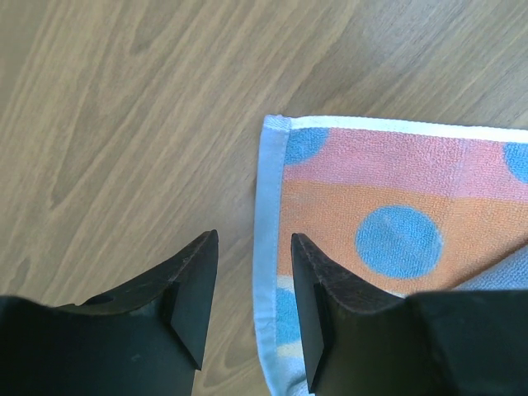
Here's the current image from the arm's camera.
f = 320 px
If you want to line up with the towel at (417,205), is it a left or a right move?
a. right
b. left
a
